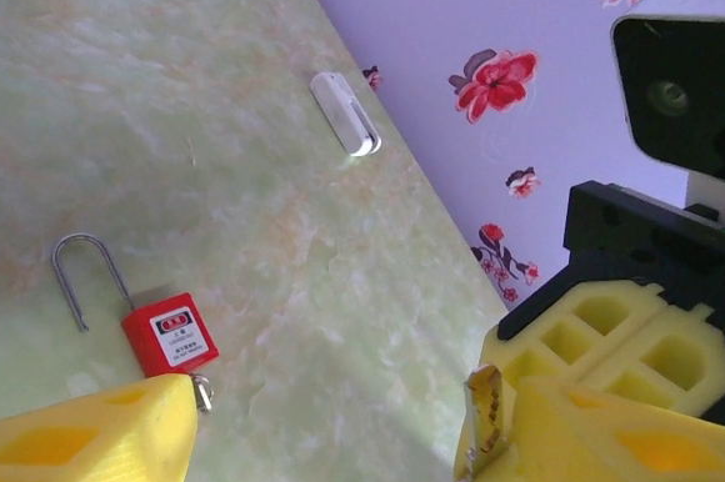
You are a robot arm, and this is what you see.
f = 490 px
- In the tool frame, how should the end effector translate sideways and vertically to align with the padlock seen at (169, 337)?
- 10.7cm left, then 12.6cm down.
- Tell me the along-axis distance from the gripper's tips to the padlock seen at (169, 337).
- Approx. 14.1cm.
